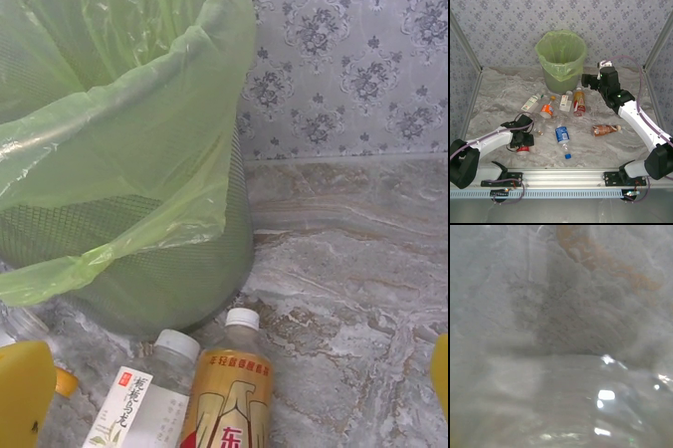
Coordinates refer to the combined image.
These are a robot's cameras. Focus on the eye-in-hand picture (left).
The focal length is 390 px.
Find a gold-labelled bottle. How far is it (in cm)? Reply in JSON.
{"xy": [229, 393], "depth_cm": 29.0}
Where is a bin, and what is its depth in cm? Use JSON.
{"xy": [167, 268], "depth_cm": 29.1}
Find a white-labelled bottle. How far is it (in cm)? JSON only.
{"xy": [140, 403], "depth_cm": 31.2}
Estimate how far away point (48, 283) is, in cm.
22.0
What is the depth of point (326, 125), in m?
0.492
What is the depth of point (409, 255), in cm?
40.5
